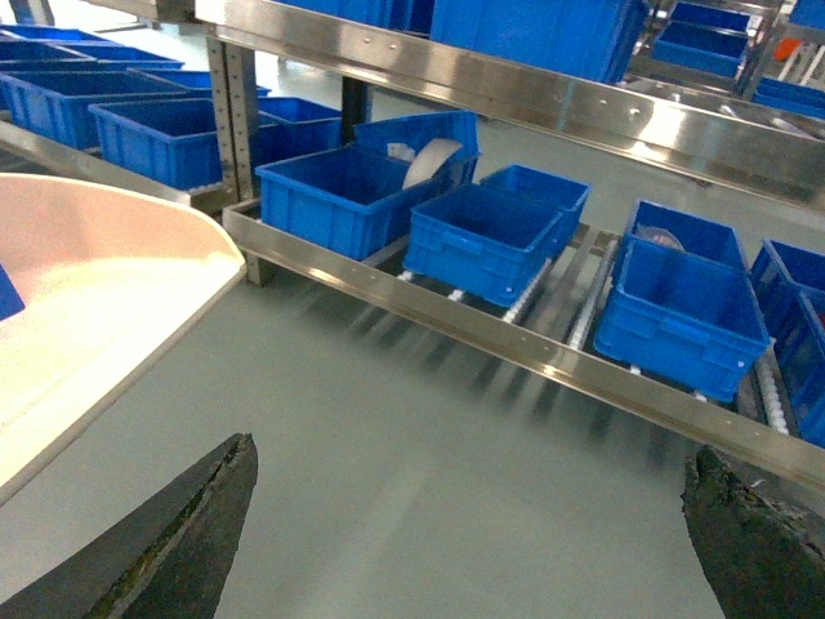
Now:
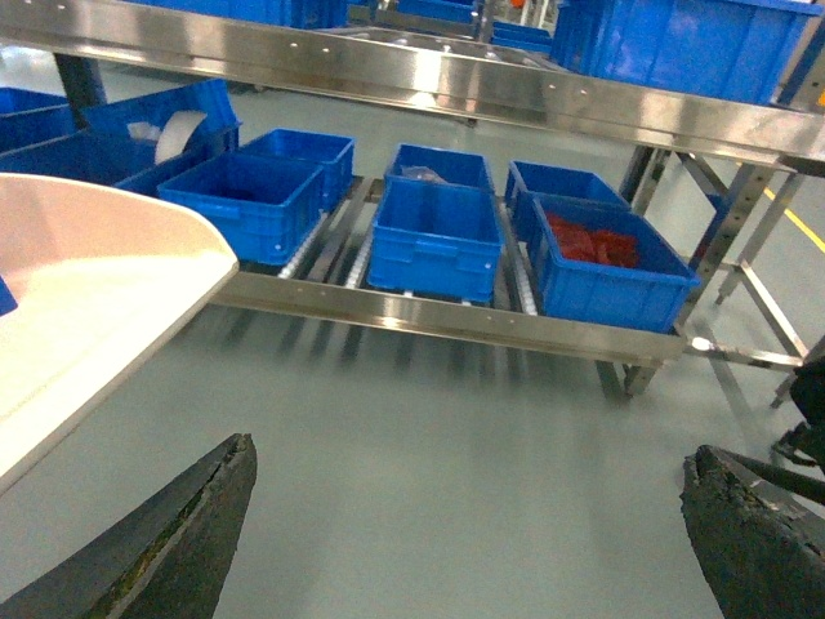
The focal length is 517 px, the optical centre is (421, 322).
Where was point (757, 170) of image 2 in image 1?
out of view
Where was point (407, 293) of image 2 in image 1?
[634, 368]
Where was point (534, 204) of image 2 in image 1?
[801, 299]
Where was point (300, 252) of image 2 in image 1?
[524, 296]
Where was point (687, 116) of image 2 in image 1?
out of view
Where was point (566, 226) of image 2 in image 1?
out of view
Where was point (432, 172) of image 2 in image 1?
[672, 236]
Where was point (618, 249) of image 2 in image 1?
out of view
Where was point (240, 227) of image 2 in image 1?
[478, 263]
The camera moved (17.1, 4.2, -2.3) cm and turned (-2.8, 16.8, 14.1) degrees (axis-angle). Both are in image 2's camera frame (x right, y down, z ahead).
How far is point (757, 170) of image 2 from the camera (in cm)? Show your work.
Same point in image 1: out of view, so can't triangulate
Estimated depth ≈ 117.0 cm
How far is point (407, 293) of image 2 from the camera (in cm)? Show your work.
Same point in image 1: (634, 368)
Lens distortion: small
Corrected for the turn = (634, 368) rotated by (2.8, -16.8, -14.1) degrees = (474, 309)
Parallax in x = 474 - 407 = 67 px
Pixels from centre = 474 - 421 = 53 px
Depth = (focal length × move right - pixels from centre × move ahead) / parallax = (517 × 17.1 - 53 × (-2.3)) / 67 = (8840.7 - (-121.9)) / 67 = 8962.6 / 67 = 133.8 cm
